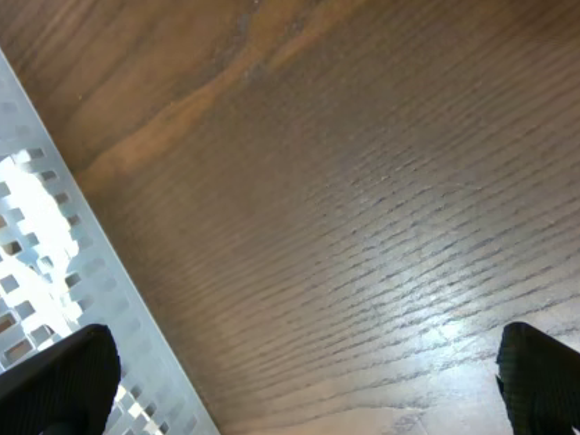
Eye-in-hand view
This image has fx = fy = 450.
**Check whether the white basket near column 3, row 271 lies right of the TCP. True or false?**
false

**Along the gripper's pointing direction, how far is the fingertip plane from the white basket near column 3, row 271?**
~9.9 centimetres

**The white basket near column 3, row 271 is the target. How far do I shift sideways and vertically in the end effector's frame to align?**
left 13.6 centimetres, down 4.6 centimetres

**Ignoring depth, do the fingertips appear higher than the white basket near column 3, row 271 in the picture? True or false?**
false

